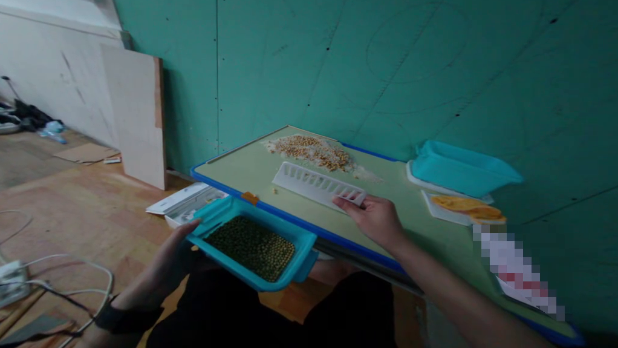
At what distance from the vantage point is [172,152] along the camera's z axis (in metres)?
1.164

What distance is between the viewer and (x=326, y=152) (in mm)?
546

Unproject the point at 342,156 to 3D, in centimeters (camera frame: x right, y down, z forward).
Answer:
(9.6, -7.0, 55.6)

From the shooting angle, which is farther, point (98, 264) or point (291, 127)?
point (98, 264)

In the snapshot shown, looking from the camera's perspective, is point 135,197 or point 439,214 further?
point 135,197

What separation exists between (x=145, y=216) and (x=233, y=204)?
100.0cm

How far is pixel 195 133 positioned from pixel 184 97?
0.243 meters

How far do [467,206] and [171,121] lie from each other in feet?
4.329

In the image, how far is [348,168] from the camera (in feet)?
1.725

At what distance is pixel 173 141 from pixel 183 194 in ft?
1.450

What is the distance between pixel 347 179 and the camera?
0.488 m

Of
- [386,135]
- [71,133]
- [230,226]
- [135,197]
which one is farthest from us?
[71,133]

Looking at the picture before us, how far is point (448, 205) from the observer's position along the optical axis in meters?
0.477

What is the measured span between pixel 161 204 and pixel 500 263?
1302 mm

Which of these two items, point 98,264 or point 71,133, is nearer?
point 98,264

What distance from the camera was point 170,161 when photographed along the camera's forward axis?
125.7 cm

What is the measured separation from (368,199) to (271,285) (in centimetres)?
20.2

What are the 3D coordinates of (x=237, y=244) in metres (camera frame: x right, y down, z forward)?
(-0.141, 0.177, 0.375)

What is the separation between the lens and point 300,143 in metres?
0.568

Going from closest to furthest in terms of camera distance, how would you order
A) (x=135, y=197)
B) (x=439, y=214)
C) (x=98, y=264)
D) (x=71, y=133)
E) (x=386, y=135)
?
(x=439, y=214) < (x=386, y=135) < (x=98, y=264) < (x=135, y=197) < (x=71, y=133)

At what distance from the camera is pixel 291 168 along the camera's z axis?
0.301 meters

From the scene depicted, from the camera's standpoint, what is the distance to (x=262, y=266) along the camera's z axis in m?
0.360

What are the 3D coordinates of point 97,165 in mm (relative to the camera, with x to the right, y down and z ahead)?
(-1517, -76, 1201)
